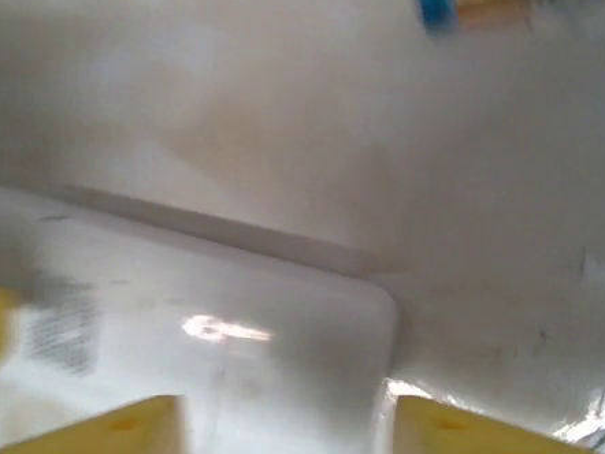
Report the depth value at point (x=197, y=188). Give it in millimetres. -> 142 mm.
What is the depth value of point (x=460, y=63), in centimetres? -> It's roughly 11.8 cm from the lens.
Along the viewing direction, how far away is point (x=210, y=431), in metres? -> 0.130 m, roughly.
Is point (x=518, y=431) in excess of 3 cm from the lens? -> Yes
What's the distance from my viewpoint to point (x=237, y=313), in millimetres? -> About 124 mm.
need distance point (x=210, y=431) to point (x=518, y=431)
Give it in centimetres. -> Somewhere around 7.7 cm.
